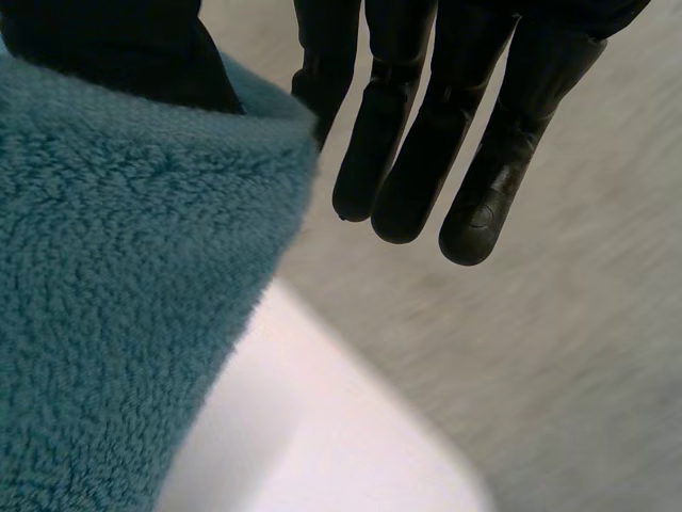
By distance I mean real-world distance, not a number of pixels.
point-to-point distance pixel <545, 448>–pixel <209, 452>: 47 cm
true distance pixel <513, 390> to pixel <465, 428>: 9 cm
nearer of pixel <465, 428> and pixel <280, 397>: pixel <280, 397>
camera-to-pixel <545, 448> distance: 57 cm
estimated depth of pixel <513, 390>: 58 cm
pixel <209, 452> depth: 32 cm
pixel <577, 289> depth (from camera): 54 cm
